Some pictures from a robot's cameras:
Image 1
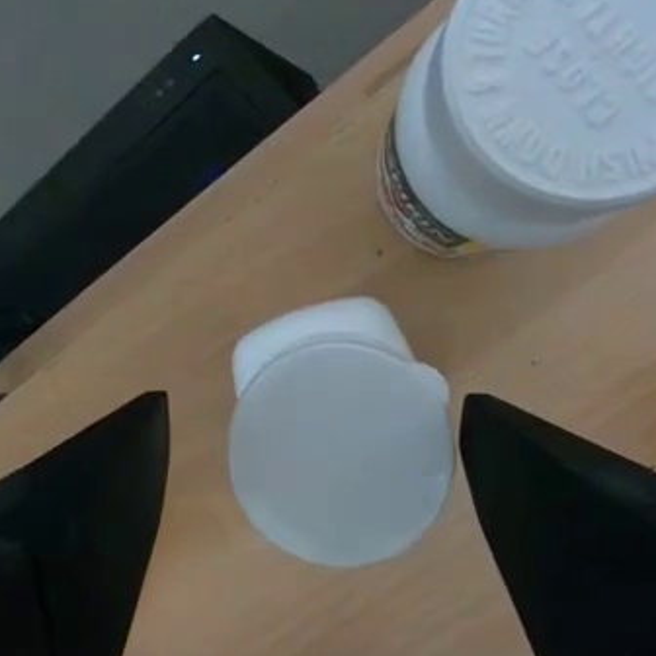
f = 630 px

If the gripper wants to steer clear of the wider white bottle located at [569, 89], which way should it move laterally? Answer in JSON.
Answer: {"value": "left"}
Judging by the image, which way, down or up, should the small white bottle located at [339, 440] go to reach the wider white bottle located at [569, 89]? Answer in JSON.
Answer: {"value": "up"}
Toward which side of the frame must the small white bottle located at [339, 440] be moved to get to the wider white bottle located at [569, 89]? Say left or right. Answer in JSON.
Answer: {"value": "right"}
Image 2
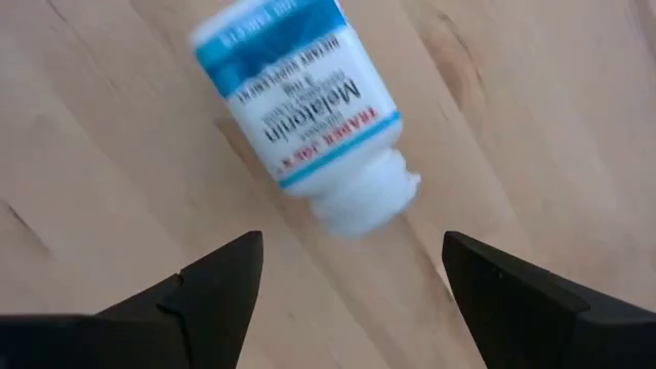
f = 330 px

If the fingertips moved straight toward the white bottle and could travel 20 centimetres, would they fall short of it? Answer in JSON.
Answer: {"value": false}
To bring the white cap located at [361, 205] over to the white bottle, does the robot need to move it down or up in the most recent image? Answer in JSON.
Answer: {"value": "up"}
